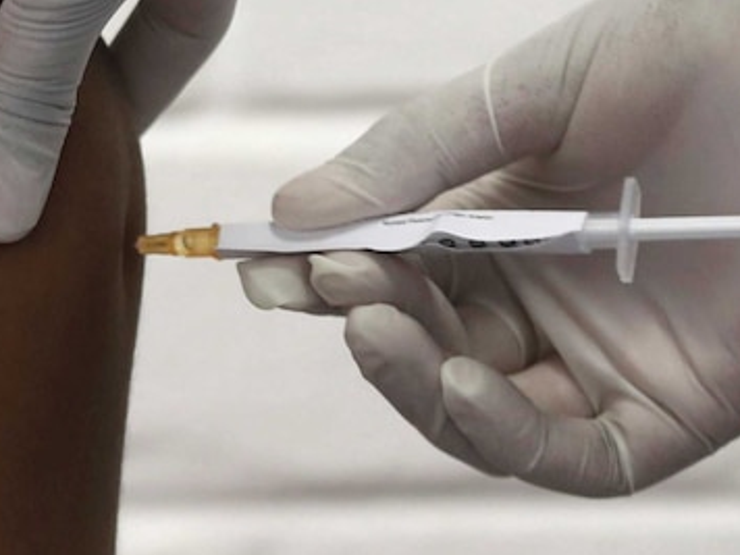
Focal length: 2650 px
Relative to the camera, the surface at (53, 398) sits at a depth of 47.1 cm.
The distance from the camera to the syringe at (497, 235) is 49.2 cm.
The estimated depth of the white latex glove at (697, 138) from the camera is 56.1 cm.
The depth at the surface at (626, 175) is 57.1 cm.
The white latex glove at (697, 138) and the syringe at (497, 235) are 8.5 cm apart.
From the viewpoint of this photo, the white label on syringe at (418, 233) is 50.5 cm away.
The surface at (620, 77) lies at roughly 55.2 cm from the camera.
